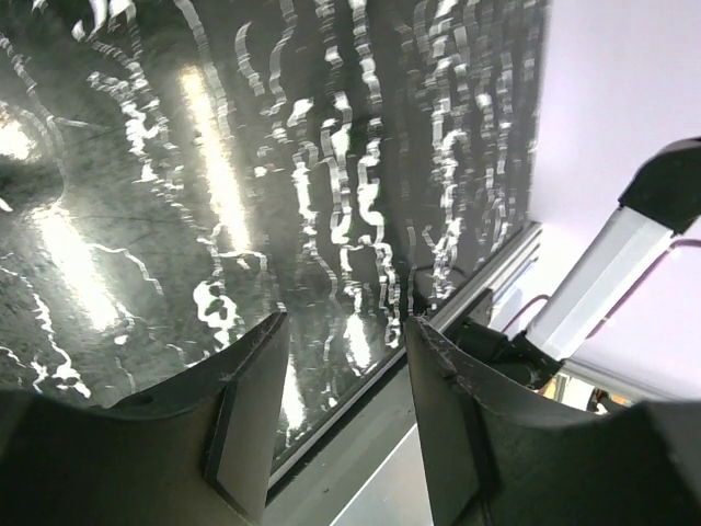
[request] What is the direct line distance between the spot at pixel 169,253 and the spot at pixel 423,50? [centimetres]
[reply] 28.9
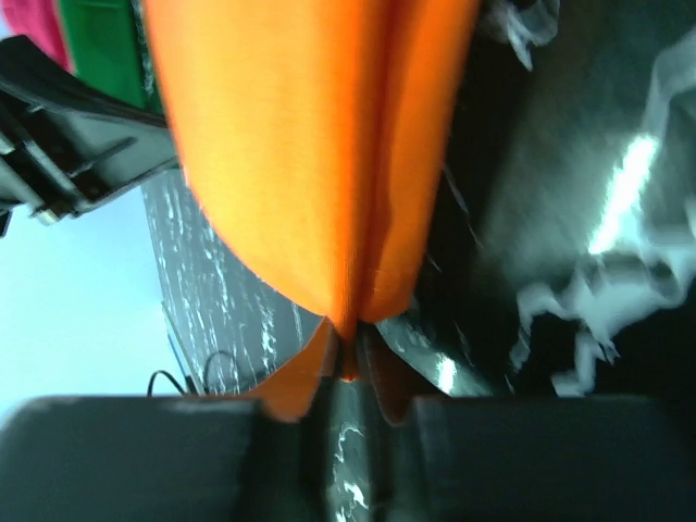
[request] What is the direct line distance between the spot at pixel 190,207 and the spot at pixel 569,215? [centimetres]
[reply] 37.3
